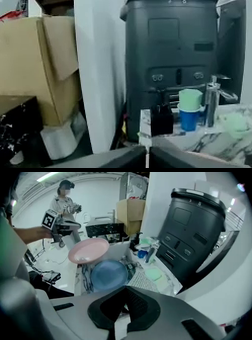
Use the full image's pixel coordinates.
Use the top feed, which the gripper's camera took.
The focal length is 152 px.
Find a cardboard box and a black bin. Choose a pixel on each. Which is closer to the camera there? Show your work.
Cardboard box: pixel (21, 66), depth ≈ 51.2 cm
Black bin: pixel (172, 46), depth ≈ 78.4 cm
Comparison: 51.2 < 78.4
Closer to the camera: cardboard box
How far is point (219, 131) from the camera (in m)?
0.440
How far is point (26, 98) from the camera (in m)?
0.506
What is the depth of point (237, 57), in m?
0.987
